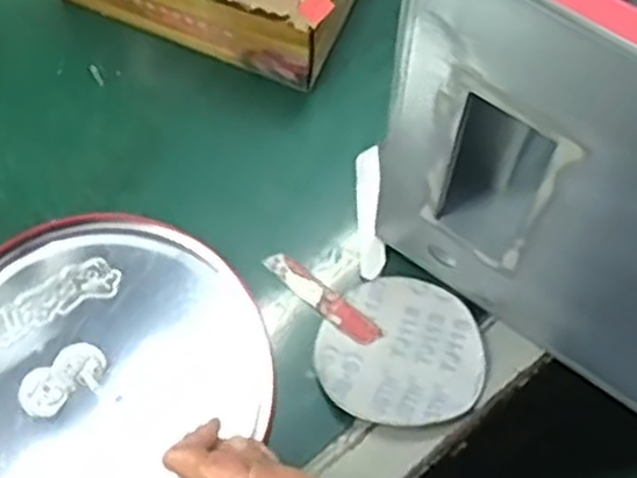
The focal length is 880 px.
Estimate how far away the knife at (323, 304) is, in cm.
64.0
